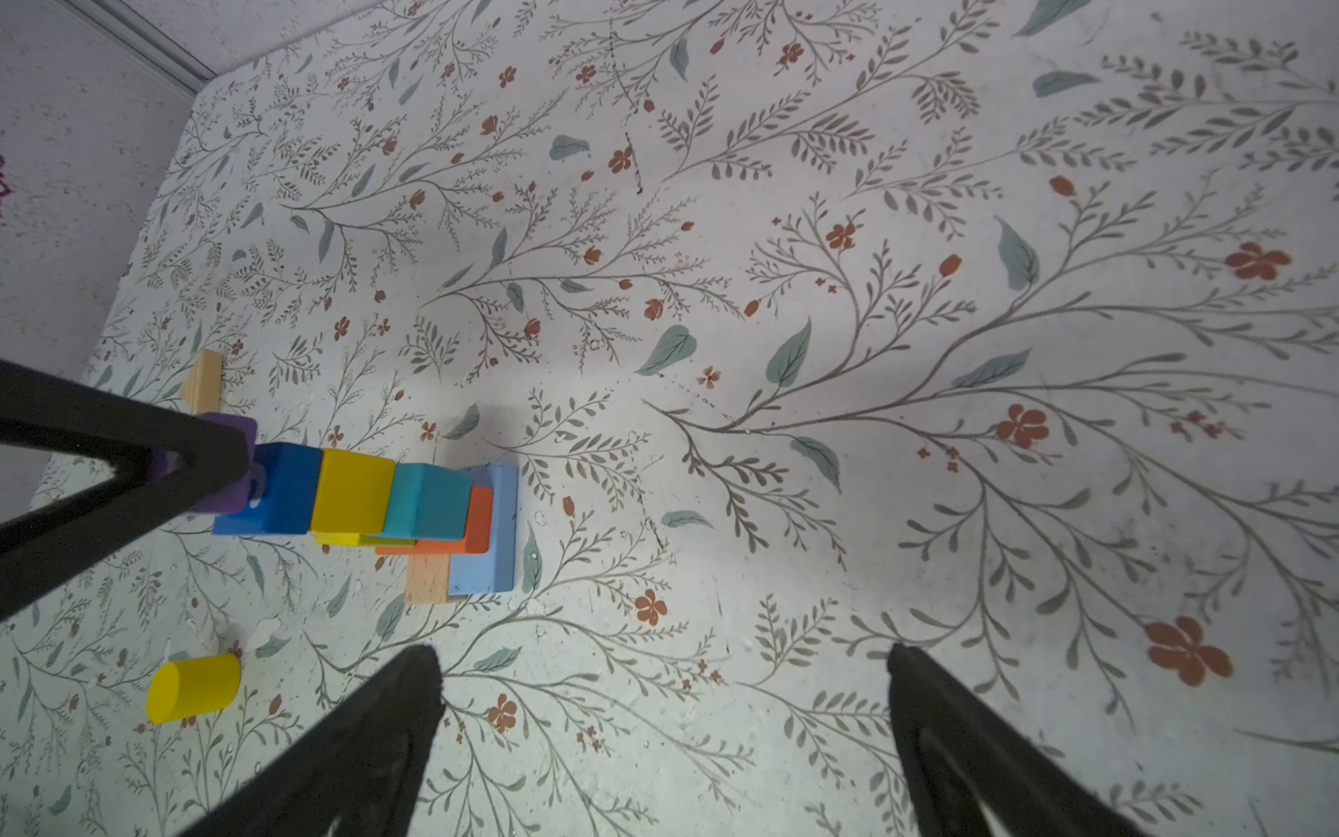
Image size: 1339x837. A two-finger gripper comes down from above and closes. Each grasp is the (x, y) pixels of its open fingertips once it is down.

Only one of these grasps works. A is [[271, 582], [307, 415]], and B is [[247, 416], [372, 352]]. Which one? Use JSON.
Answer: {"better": "A", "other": "misses"}

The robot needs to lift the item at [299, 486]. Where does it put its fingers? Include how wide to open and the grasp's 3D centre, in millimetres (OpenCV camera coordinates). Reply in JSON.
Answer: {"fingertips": [[283, 569], [319, 419]], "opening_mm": 53, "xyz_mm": [-137, 30, 177]}

